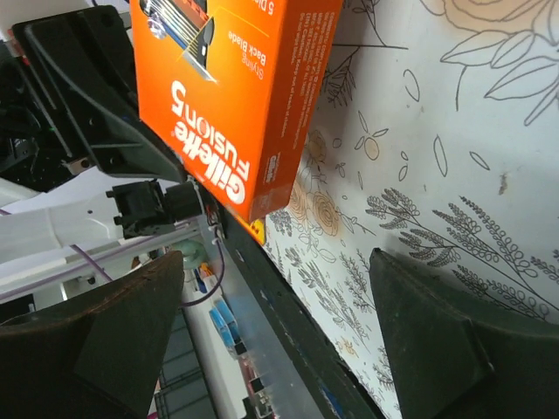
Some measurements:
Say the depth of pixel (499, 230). Roughly 98 mm
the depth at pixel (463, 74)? Roughly 92 mm
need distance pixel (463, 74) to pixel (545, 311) Roughly 68 mm
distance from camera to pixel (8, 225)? Roughly 447 mm
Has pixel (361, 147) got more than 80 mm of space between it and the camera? Yes
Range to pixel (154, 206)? Roughly 533 mm
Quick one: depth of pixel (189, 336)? Roughly 2830 mm
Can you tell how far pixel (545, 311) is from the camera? Roughly 93 mm
